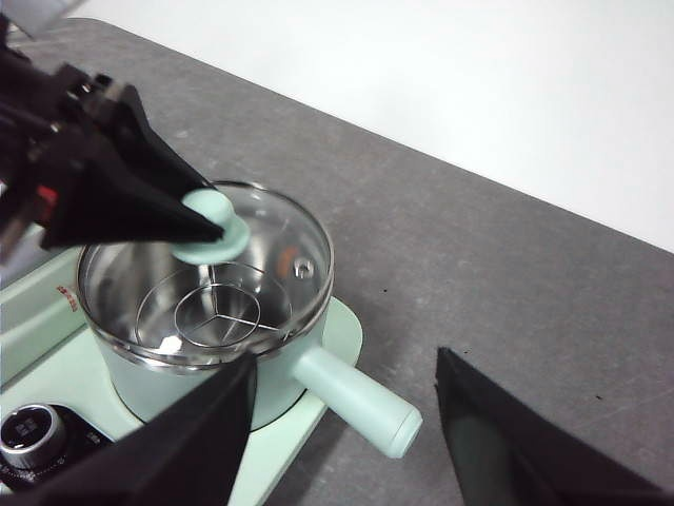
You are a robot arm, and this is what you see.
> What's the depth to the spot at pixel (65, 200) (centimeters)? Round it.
21
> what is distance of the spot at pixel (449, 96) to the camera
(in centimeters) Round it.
67
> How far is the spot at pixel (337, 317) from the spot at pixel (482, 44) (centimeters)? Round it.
42
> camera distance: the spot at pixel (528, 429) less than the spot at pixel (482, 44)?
yes
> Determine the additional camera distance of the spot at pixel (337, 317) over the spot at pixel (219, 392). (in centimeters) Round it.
32
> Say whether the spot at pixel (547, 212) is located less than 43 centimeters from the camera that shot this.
no
